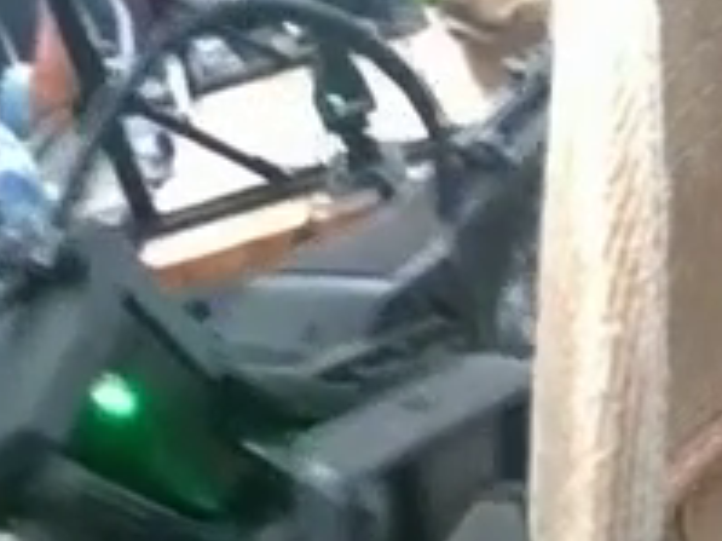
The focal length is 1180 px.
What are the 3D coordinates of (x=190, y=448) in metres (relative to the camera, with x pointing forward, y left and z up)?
(0.301, 0.043, -0.046)

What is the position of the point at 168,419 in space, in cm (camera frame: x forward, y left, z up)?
(29.9, 4.8, -3.8)

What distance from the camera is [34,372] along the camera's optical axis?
28.1 centimetres

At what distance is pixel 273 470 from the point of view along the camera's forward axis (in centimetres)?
31.0

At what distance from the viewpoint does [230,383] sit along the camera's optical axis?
0.319m

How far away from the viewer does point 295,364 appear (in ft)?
1.142

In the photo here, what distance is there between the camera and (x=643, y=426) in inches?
3.08

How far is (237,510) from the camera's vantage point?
306 mm

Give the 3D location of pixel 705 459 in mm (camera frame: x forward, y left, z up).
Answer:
(141, -42, -23)

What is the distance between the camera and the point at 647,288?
8.0 cm

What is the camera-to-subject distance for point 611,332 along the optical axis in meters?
0.079

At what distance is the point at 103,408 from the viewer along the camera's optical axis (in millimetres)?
285
